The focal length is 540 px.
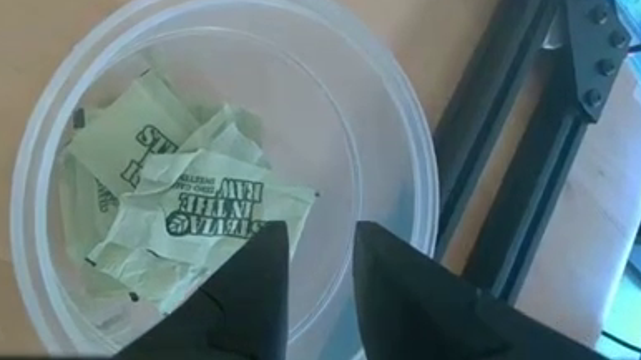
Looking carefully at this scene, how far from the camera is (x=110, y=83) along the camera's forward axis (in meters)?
0.18

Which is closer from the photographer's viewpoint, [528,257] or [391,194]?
[391,194]

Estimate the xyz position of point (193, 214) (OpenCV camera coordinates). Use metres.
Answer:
(-0.039, 0.011, 0.162)

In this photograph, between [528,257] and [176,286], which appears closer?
[176,286]

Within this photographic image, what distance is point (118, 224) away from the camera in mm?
152

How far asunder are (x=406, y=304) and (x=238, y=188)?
0.10 metres

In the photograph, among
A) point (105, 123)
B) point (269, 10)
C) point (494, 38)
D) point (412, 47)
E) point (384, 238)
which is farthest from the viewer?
point (494, 38)

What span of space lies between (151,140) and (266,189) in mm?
40

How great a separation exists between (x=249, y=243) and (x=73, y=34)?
5.16 inches

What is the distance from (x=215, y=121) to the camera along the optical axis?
0.553 ft

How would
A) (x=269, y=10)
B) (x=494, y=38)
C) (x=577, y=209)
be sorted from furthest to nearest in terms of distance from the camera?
(x=577, y=209) → (x=494, y=38) → (x=269, y=10)

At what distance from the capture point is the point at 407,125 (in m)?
0.15

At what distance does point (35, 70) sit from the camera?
0.560 ft

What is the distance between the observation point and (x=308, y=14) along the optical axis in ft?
0.43

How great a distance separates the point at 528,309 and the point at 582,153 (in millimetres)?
95

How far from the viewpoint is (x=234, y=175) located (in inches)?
6.61

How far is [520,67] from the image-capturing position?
279 millimetres

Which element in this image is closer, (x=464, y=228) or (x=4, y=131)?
(x=4, y=131)

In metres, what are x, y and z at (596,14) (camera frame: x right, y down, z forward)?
(0.148, -0.090, 0.306)

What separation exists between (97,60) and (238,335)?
71 millimetres

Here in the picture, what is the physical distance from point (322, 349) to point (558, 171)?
0.21 m

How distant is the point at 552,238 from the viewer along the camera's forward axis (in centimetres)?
31.8

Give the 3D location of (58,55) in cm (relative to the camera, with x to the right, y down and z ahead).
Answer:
(-9.0, -4.3, 17.5)
